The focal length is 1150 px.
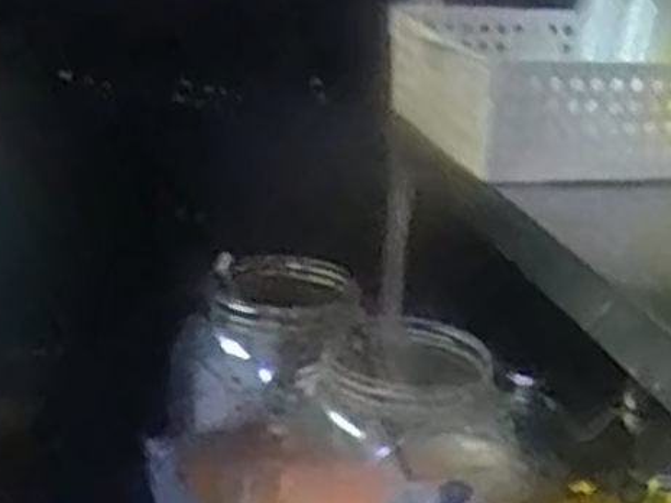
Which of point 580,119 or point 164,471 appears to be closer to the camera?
point 580,119

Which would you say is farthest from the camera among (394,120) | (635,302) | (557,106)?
(394,120)

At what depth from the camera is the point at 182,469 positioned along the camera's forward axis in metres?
0.945

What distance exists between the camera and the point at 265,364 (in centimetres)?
90.8

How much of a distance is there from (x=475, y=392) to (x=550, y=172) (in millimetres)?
157

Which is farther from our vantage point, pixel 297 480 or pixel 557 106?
pixel 297 480

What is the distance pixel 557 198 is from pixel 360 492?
241mm

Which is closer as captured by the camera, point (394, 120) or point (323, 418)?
point (323, 418)

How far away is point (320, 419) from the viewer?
0.816 m

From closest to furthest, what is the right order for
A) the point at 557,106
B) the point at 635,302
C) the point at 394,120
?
1. the point at 557,106
2. the point at 635,302
3. the point at 394,120

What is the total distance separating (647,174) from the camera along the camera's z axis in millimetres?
793

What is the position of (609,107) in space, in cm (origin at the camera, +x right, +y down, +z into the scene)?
(18.2, -9.6, 76.0)

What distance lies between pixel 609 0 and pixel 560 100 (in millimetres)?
193

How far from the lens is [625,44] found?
84.6cm

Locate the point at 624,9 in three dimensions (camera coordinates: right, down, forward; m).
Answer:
(0.219, -0.184, 0.866)

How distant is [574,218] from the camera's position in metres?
0.794

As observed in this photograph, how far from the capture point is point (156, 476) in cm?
95.6

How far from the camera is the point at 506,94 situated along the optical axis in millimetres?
725

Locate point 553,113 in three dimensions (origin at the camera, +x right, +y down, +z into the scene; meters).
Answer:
(0.142, -0.090, 0.747)

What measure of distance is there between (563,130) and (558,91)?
0.030 meters

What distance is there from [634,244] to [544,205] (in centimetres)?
7.9

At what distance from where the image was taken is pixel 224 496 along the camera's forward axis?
887 millimetres

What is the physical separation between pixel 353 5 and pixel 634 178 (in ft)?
1.970
